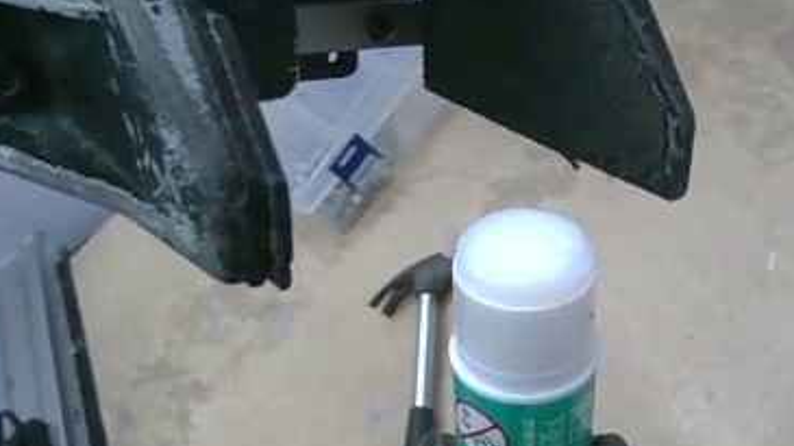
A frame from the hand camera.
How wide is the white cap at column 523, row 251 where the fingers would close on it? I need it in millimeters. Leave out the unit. 16
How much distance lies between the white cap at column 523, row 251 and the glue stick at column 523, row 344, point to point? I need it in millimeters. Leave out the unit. 11
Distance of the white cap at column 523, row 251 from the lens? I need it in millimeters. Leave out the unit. 113
